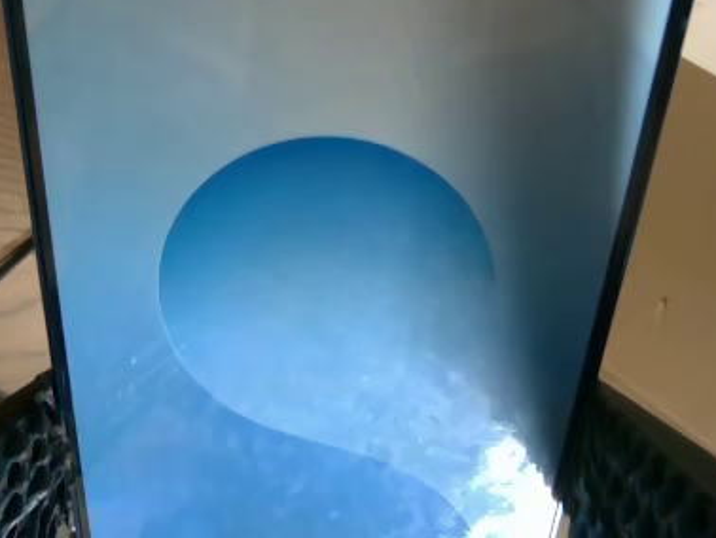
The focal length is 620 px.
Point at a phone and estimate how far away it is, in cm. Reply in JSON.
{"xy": [345, 63], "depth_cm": 7.1}
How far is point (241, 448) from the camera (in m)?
0.088
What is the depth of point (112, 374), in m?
0.083
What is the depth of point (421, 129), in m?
0.073
